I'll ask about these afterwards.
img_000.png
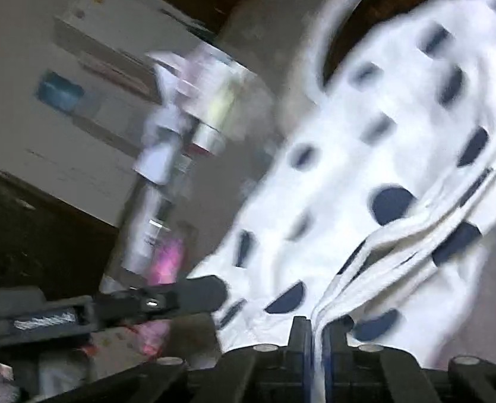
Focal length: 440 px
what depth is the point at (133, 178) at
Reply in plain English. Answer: About 3.79 metres from the camera.
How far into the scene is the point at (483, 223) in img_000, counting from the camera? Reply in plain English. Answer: The camera is 0.17 metres from the point at (483, 223) in img_000.
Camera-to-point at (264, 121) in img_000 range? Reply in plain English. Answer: Approximately 0.45 metres.
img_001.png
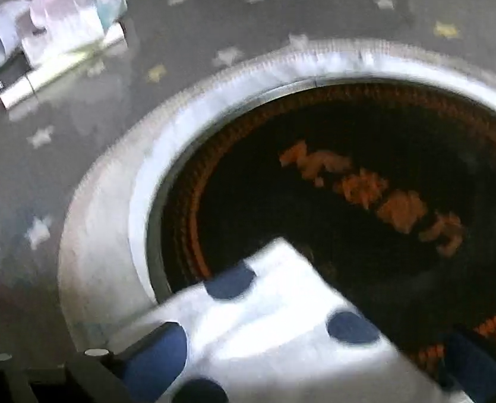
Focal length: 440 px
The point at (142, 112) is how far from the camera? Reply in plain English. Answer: Close to 0.31 metres.
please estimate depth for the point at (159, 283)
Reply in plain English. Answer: Roughly 0.21 metres.
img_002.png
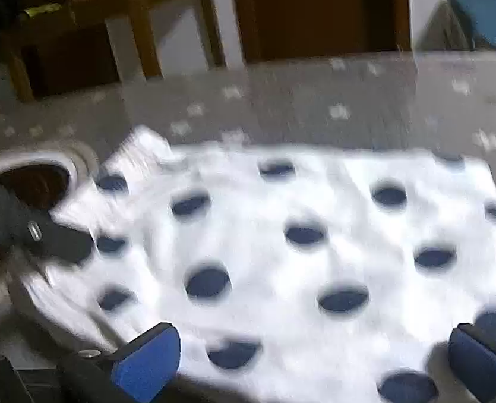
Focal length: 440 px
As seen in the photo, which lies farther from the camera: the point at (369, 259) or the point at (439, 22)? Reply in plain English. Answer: the point at (439, 22)
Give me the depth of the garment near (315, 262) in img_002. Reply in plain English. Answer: About 0.19 metres.
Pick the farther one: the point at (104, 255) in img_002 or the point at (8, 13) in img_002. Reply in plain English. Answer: The point at (8, 13) in img_002 is more distant.
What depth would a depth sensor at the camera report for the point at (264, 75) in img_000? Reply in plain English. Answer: Close to 0.52 metres.
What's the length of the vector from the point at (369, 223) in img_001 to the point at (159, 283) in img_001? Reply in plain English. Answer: Approximately 0.11 metres.
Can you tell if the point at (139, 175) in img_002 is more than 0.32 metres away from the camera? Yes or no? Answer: no
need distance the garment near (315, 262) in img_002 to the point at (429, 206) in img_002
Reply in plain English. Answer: ~0.07 metres
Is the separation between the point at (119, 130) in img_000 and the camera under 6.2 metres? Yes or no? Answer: yes
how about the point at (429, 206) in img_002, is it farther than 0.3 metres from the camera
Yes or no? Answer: no
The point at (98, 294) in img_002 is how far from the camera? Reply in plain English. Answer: That's 0.19 metres.
